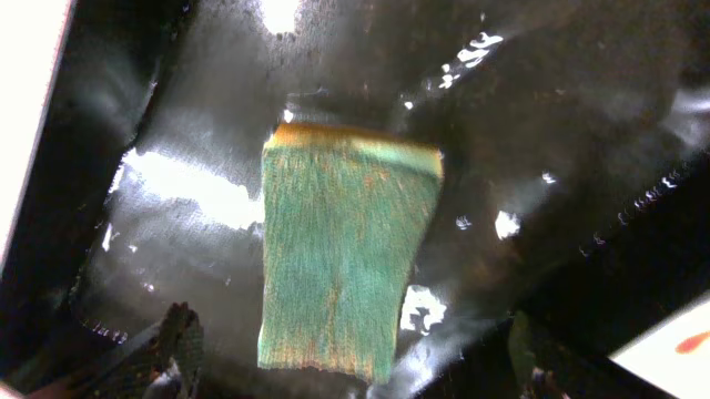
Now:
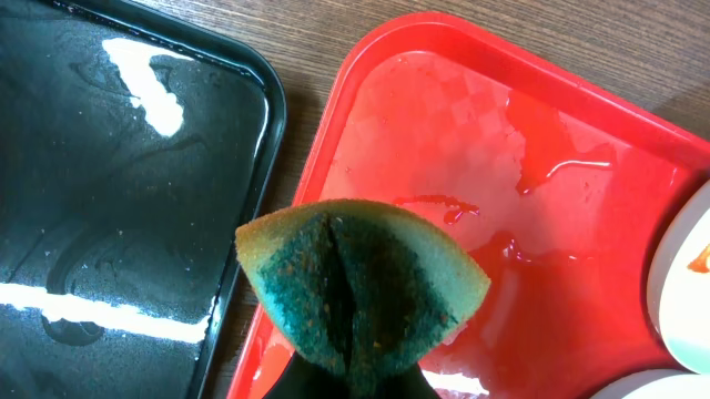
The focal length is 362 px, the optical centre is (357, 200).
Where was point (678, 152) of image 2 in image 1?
out of view
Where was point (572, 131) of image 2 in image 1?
out of view
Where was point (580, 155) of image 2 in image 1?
out of view
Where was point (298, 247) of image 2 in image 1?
moved
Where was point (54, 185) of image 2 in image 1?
[424, 117]
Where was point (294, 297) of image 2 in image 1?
moved
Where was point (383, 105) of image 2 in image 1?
out of view
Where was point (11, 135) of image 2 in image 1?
[411, 40]
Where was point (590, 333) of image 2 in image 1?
out of view
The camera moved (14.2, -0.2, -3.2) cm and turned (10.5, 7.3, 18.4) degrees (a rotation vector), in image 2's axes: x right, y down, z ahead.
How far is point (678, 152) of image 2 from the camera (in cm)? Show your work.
In image 1: out of view, so can't triangulate
Estimated depth ≈ 21.6 cm
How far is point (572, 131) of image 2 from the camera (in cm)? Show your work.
In image 1: out of view, so can't triangulate
Estimated depth ≈ 20.7 cm
